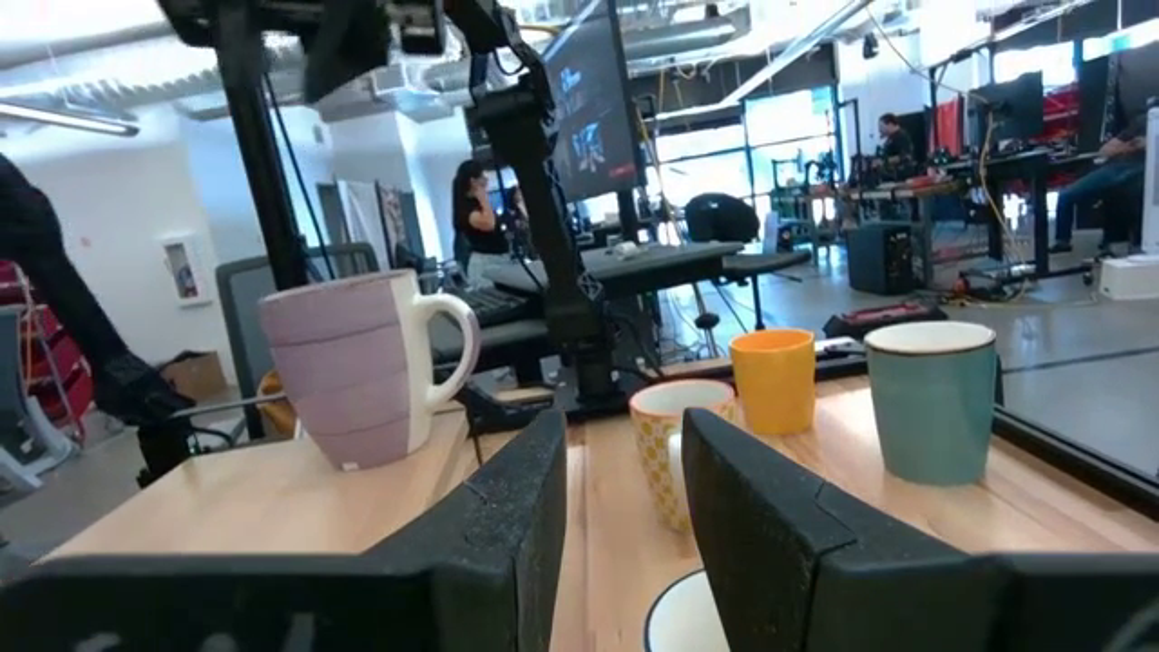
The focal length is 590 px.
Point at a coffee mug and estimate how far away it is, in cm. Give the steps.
Position in the image: (344, 326)
Opposite edges: (285, 388), (478, 345)
Size in the image = sqrt((478 - 285)^2 + (388 - 345)^2) = 198 px
Real size ≈ 10.7 cm
Depth = focal length * real size / size in the image = 590 * 10.7 / 198 = 31.9 cm
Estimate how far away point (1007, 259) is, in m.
4.418
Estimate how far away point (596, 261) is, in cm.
125.5
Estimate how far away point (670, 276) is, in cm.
119.1
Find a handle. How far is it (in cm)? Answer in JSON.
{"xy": [431, 305], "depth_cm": 33.4}
